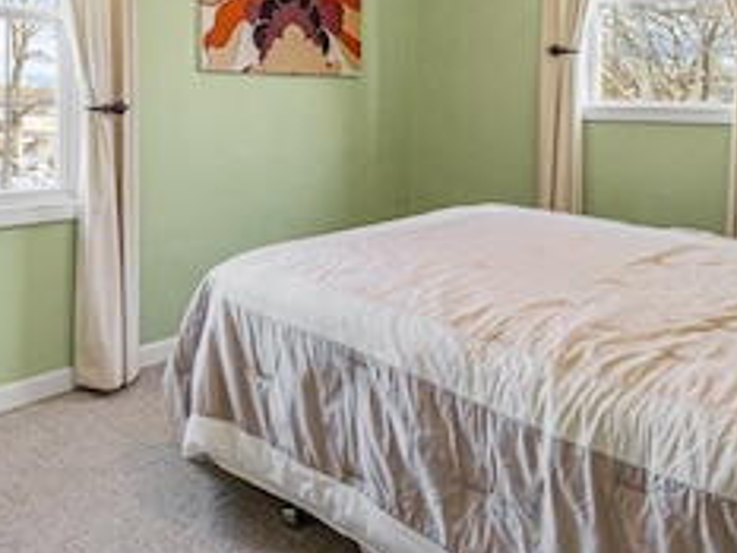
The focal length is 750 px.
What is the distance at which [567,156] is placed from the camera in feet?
12.0

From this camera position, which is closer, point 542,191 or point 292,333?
point 292,333

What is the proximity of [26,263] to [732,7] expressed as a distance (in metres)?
2.98

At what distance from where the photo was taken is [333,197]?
3.97 meters

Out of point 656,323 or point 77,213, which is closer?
point 656,323

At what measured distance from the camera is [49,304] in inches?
112

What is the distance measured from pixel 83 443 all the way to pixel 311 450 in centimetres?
104

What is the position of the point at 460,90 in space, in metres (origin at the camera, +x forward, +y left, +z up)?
(4.08, -0.49, 1.06)

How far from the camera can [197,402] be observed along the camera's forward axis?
7.12ft

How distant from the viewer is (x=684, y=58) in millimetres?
3411

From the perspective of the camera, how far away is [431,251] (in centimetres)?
231

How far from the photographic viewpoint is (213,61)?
3186 mm

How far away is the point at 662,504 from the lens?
53.9 inches

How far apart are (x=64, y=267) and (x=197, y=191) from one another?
674mm

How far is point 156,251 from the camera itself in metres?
3.19

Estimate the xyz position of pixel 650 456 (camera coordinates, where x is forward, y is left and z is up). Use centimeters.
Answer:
(138, -46, -28)

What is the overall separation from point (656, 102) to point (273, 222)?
1.89 meters

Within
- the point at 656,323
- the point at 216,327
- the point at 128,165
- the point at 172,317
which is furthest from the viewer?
the point at 172,317

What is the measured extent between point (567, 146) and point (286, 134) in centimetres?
136

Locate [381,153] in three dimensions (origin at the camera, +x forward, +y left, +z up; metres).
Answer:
(4.20, -0.05, 0.73)

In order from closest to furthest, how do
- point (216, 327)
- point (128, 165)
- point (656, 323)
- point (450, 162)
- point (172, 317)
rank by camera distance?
1. point (656, 323)
2. point (216, 327)
3. point (128, 165)
4. point (172, 317)
5. point (450, 162)

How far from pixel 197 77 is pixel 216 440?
5.57 ft
